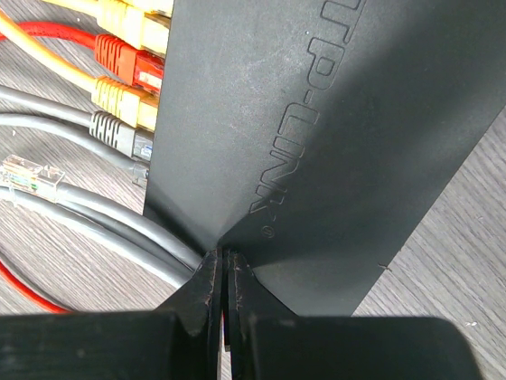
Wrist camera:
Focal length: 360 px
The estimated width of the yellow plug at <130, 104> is 0.014m.
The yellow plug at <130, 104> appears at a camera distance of 0.141m.
